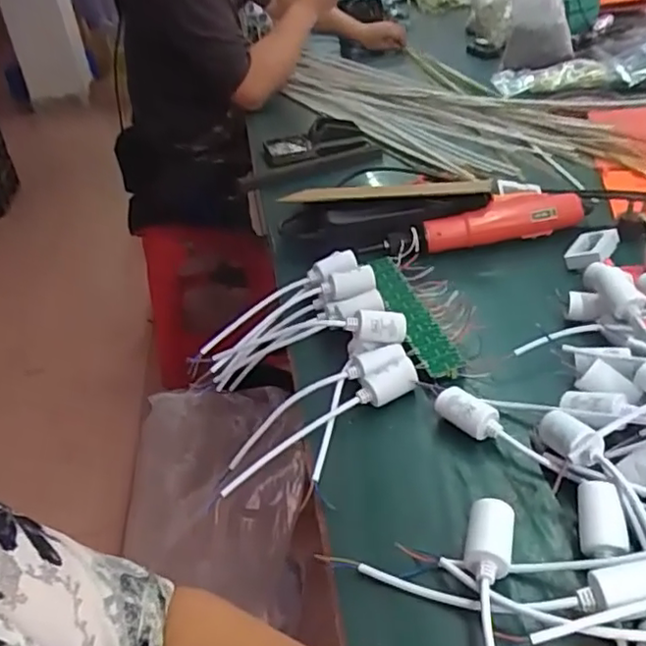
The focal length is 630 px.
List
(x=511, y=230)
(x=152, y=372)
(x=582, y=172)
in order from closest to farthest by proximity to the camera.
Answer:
(x=511, y=230), (x=582, y=172), (x=152, y=372)

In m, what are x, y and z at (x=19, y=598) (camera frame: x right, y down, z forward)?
(-0.115, 0.104, 0.237)

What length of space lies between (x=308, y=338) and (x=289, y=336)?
2.5 centimetres

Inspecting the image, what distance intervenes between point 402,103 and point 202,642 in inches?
51.54

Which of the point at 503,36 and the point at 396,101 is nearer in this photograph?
the point at 396,101

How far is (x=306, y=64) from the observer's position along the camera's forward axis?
5.949 feet

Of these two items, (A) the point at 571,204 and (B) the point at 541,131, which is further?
(B) the point at 541,131

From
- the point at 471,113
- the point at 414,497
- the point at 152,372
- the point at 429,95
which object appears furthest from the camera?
the point at 152,372

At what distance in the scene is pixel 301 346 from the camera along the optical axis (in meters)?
0.63

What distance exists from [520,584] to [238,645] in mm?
198

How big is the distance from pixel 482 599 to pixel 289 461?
0.75 m

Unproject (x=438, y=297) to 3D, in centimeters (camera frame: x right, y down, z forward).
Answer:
(12.2, -2.6, 66.4)

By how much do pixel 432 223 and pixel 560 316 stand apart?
197 mm

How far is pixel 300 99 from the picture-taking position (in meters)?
1.56

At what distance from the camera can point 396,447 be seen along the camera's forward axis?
0.52 m

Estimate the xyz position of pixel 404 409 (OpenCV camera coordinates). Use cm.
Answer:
(7.2, 7.6, 55.2)

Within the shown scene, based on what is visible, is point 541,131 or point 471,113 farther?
point 471,113

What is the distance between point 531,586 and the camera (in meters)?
0.40

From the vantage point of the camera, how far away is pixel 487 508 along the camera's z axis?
416 mm

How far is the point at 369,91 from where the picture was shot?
59.99 inches

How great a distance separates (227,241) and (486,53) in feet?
3.08

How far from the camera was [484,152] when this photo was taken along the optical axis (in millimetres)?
1041

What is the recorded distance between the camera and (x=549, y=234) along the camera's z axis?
30.05 inches
